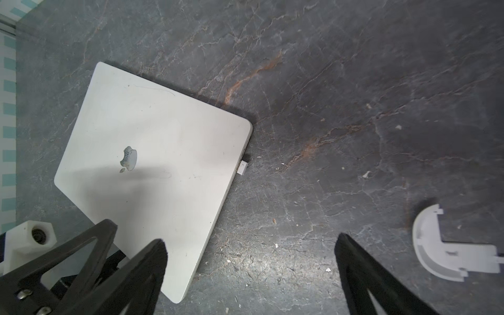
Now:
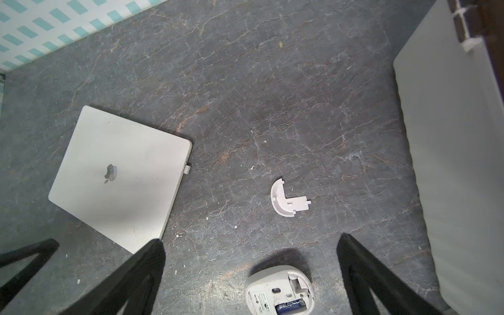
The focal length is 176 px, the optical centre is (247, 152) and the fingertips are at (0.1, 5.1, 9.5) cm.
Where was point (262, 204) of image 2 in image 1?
[384, 242]
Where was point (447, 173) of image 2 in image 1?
out of view
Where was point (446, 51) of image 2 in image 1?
out of view
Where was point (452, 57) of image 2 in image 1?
out of view
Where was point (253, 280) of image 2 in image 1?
out of view
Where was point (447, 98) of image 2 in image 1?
out of view
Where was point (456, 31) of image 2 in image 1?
out of view
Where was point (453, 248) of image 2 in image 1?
out of view
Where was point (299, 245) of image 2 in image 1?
out of view
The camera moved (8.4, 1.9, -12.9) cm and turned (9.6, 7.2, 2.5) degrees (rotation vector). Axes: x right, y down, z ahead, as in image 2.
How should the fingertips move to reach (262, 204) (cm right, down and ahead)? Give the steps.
Same point in image 1: (384, 242)
Lens distortion: small
With the camera's turn undone = (384, 242) rotated by (-9.6, -7.2, -2.5) degrees = (367, 267)
Parallax in x = 367 - 262 = 105 px
Pixels from centre = 367 - 247 = 120 px
Depth = (focal length × move right - pixels from centre × move ahead) / parallax = (176 × 8.4 - 120 × (-12.9)) / 105 = (1478.4 - (-1548)) / 105 = 3026.4 / 105 = 28.8 cm
Right of the camera ≈ 2.4 cm
Down from the camera ≈ 7.9 cm
Offset = (right, down, depth) - fingertips = (2.4, 7.9, 28.8) - (0.1, 5.1, 9.5) = (2.3, 2.8, 19.3) cm
If I closed now, would that point be between the fingertips? no
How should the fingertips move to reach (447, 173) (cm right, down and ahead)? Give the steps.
Same point in image 1: out of view, so can't triangulate
Depth ≈ 18.0 cm
Right of the camera ≈ 20.4 cm
Down from the camera ≈ 2.0 cm
Offset = (right, down, depth) - fingertips = (20.4, 2.0, 18.0) - (0.1, 5.1, 9.5) = (20.3, -3.1, 8.5) cm
If I closed now, would that point be between the fingertips? no
